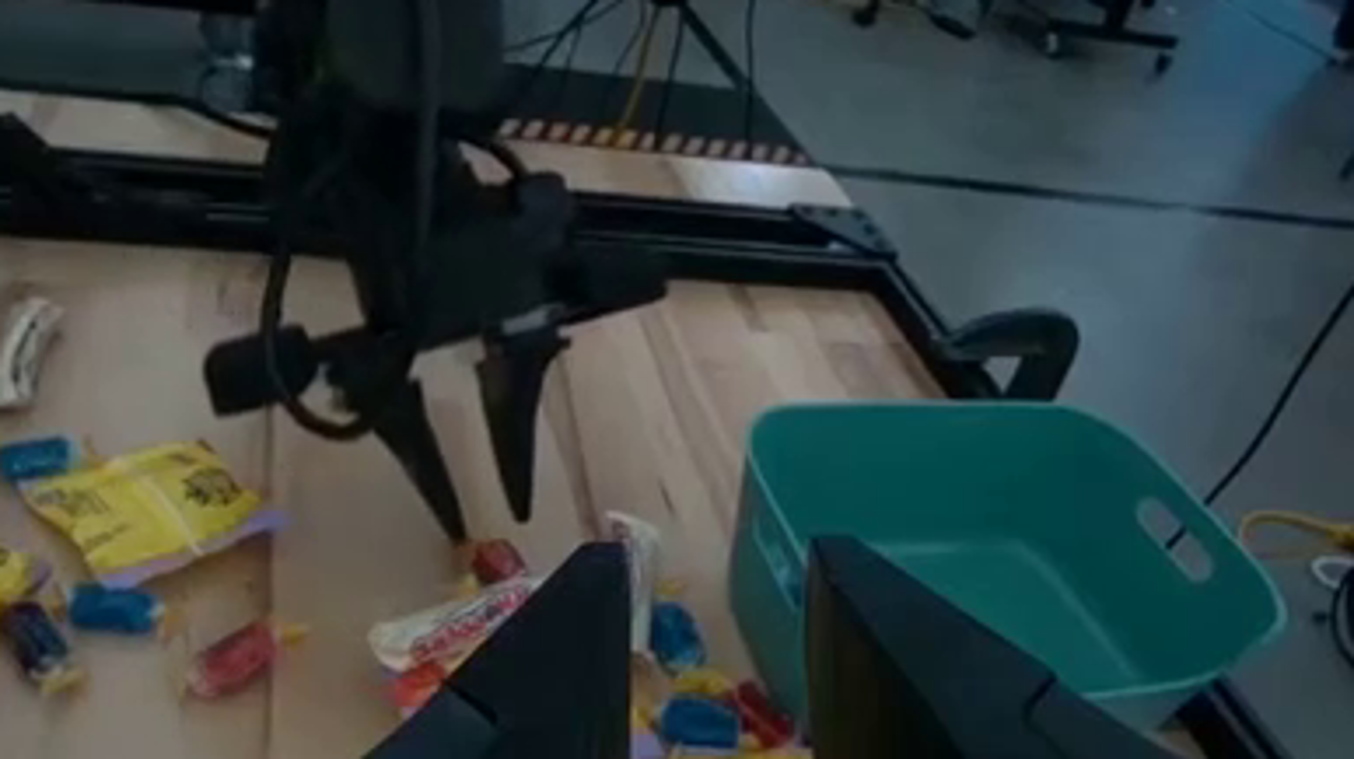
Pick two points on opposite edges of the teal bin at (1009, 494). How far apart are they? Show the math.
Actual span ≈ 21.7 cm
Edges: (732, 561), (1257, 566)
Apparent span = √((1257 - 732)² + (566 - 561)²) = 525 px
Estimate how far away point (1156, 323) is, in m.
2.735
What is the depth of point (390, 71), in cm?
37.2
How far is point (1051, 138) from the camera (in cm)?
363.8
